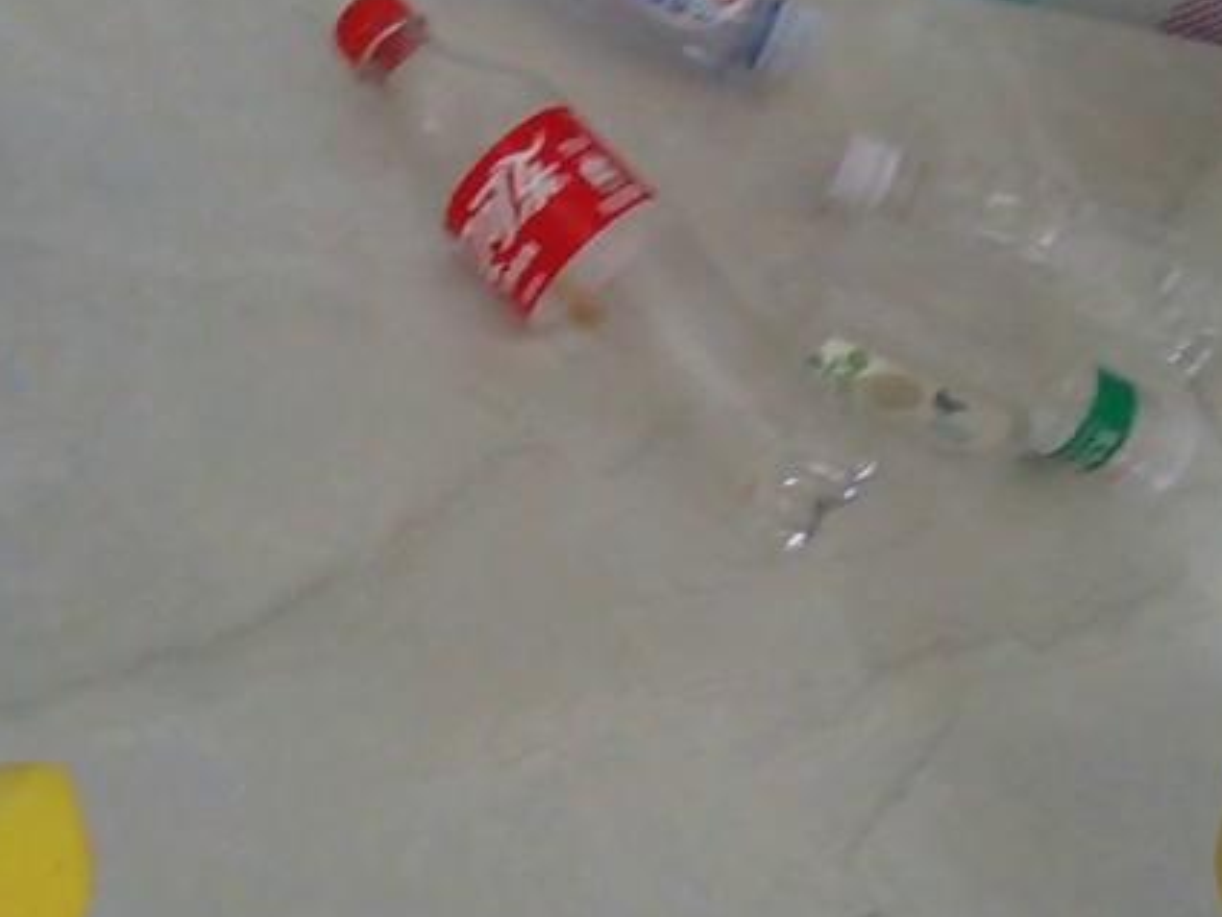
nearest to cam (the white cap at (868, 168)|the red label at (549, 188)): the red label
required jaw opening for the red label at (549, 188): 5.8 cm
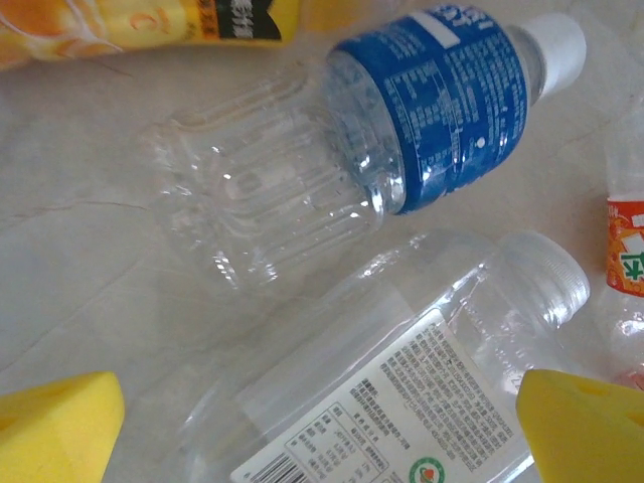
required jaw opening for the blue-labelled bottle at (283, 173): 5.8 cm
